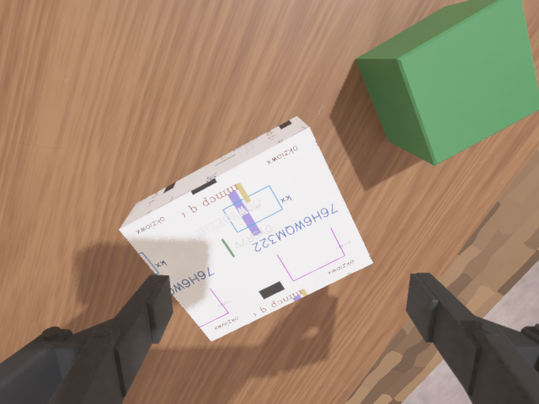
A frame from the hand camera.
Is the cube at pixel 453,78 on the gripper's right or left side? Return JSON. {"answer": "right"}
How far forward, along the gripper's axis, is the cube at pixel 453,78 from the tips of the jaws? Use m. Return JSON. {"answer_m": 0.019}
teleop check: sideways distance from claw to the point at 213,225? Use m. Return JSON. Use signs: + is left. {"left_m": 0.035}
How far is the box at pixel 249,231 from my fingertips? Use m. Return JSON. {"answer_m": 0.039}
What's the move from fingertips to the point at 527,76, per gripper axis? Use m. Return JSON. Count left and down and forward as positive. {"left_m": -0.092, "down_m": -0.083, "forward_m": 0.022}
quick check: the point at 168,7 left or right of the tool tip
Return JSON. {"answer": "left"}
